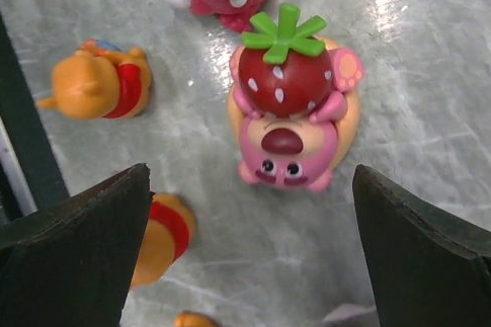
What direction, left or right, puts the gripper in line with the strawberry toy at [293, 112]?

right

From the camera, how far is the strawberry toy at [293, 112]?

roughly 126 millimeters

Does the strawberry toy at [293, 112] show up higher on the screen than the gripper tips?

yes

